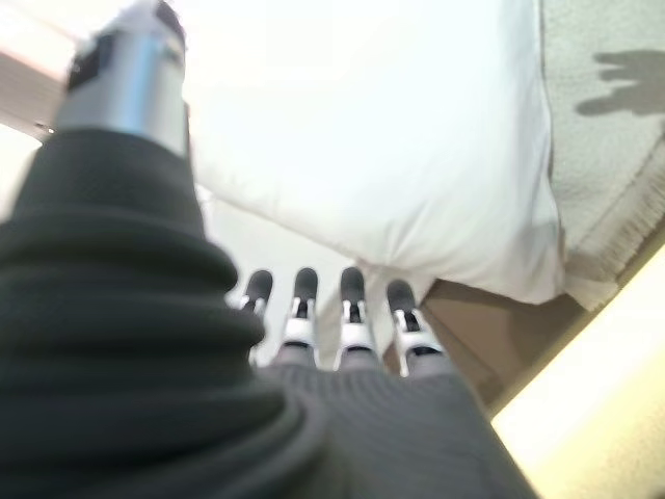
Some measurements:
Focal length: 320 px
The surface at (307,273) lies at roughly 15.9 centimetres from the camera.
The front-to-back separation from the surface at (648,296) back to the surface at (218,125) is 51.1 centimetres.
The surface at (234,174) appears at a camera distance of 83.5 centimetres.
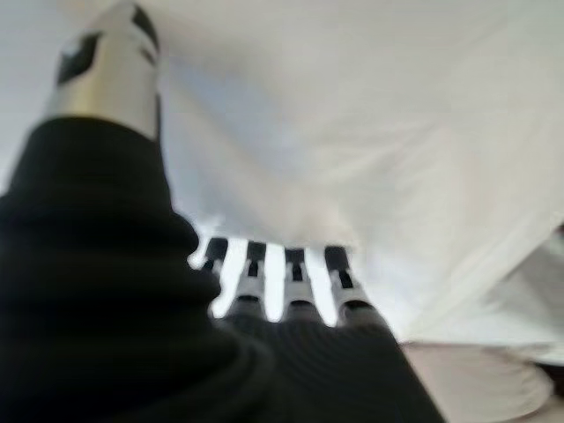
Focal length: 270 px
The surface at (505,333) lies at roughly 41.7 centimetres from the camera.
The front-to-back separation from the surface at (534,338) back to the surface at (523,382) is 7.9 centimetres.
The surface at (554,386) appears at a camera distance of 52.3 centimetres.
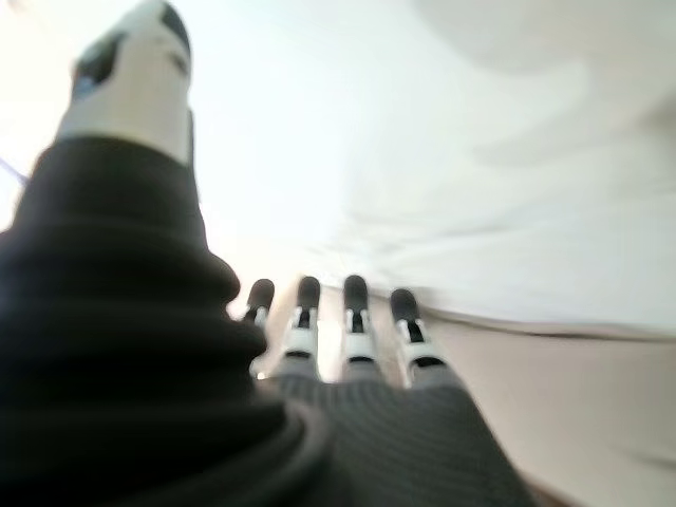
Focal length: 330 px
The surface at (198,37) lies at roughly 41.4 centimetres from the camera.
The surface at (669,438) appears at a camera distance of 43.6 centimetres.
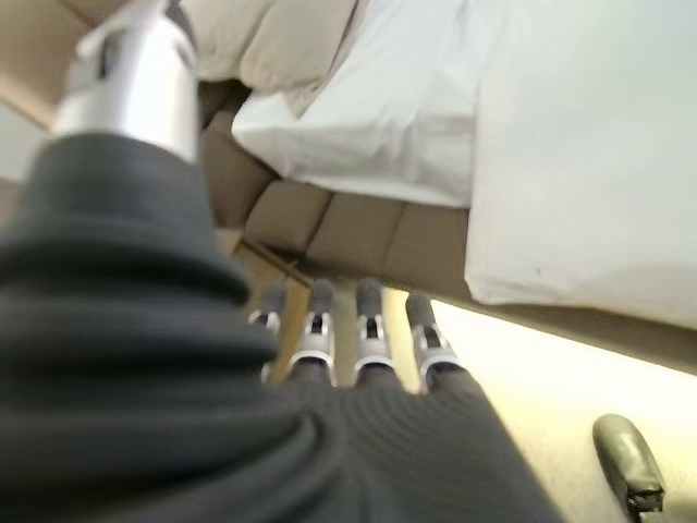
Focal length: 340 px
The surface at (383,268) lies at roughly 62.8 centimetres from the camera.
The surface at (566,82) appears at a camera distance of 40.7 centimetres.
